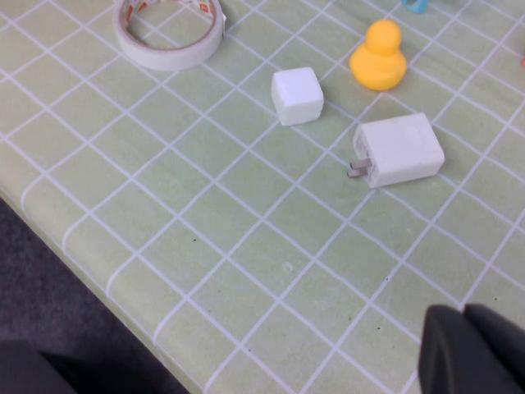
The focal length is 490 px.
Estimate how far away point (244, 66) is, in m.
0.438
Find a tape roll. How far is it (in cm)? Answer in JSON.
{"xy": [174, 59], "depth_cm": 42.2}
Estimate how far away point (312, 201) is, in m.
0.380
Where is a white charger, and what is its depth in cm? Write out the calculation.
Pixel: (398, 149)
Edges: (358, 158), (437, 142)
Size in the image = sqrt((437 - 358)^2 + (158 - 142)^2) = 81 px
Actual size ≈ 5.9 cm
Distance from the camera = focal length * actual size / size in the image = 490 * 5.9 / 81 = 35.7 cm
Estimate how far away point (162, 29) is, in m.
0.450
